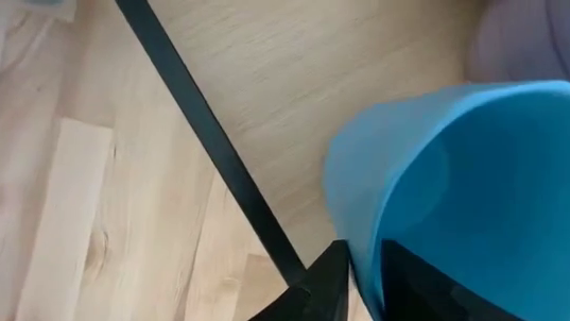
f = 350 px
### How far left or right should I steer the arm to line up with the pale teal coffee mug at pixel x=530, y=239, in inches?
right by 2.4 inches

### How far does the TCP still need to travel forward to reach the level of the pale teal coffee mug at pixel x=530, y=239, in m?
0.018 meters

